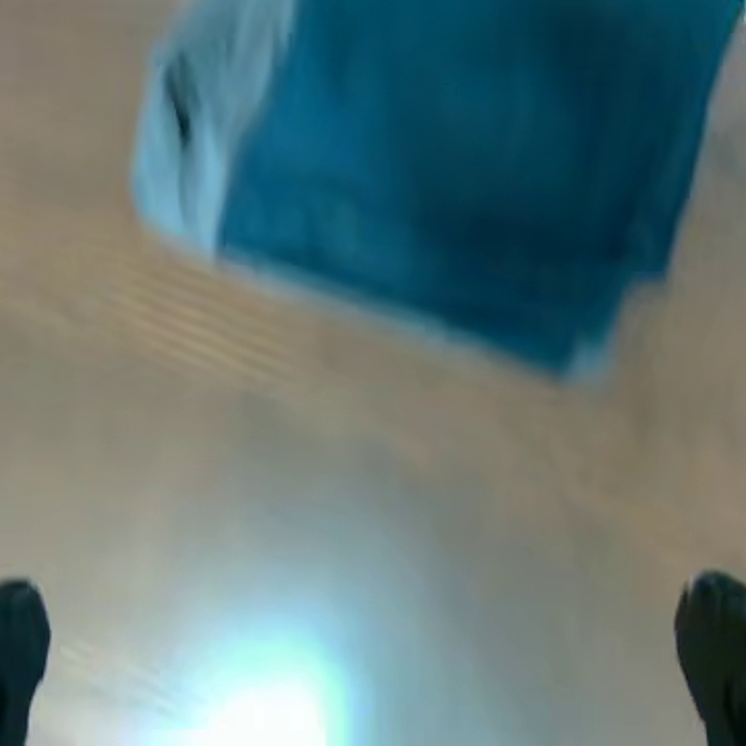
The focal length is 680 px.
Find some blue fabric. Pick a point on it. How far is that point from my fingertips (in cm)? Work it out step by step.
Where the fingertips would meet: pixel (356, 612), depth ≈ 9.5 cm
Blue fabric: pixel (463, 177), depth ≈ 36.3 cm
Forward = object depth - fingertip depth = 36.3 - 9.5 = 26.8 cm
Right of the fingertips ≈ 5.5 cm
Down from the fingertips ≈ -14.0 cm
Distance = sqrt(forward^2 + right^2 + down^2) = sqrt(26.8^2 + 5.5^2 + (-14.0)^2) = 30.7 cm
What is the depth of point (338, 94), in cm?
35.5
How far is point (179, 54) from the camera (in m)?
0.418
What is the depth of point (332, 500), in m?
0.405
